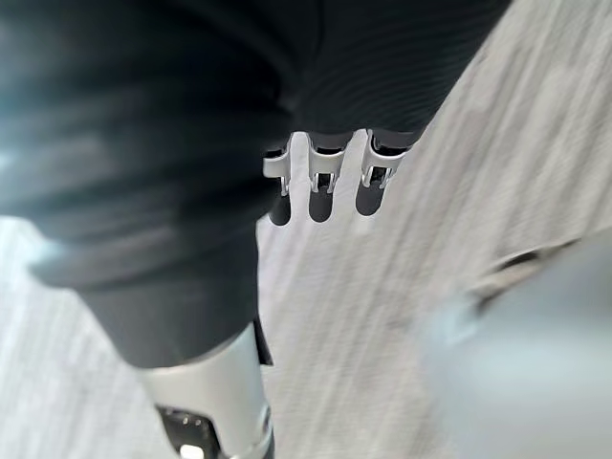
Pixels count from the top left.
Question: I want to know how far pixel (x=397, y=252) is from the camera.
Answer: 520 mm

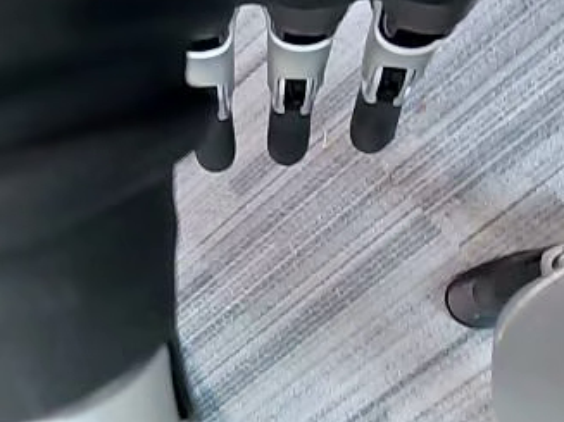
Question: I want to know how far pixel (x=501, y=88) is from the camera.
Answer: 576 mm

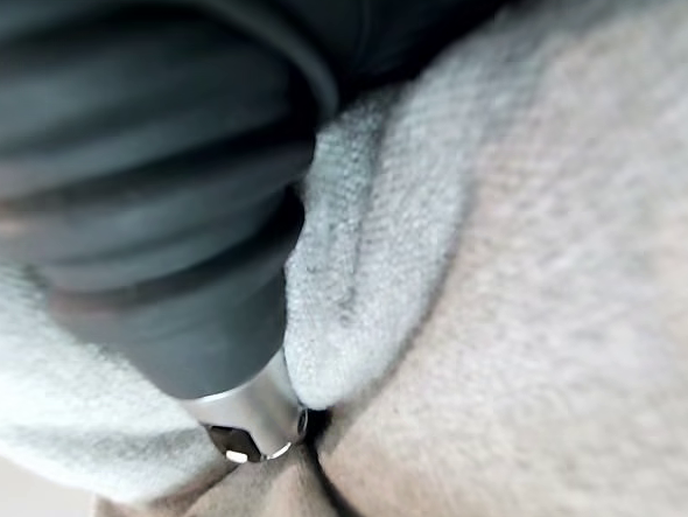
Question: I want to know how far pixel (x=32, y=364) is from the camera.
Answer: 60 mm

